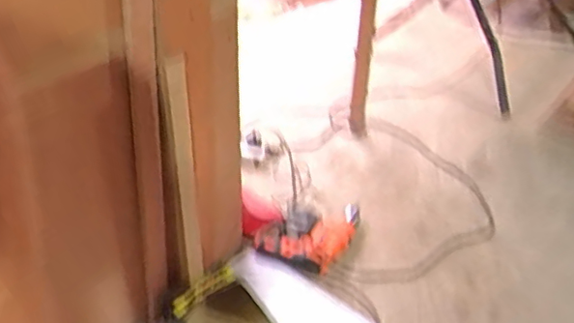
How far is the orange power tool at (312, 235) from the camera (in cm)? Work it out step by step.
Edges: (253, 246), (354, 233)
True span across the view ≈ 25.6 cm
Span in the image = √((354 − 253)² + (246 − 233)²) = 102 px
Focal length ≈ 570 px
Distance = focal length × true span / span in the image = 570 × 25.6 / 102 = 143.1 cm
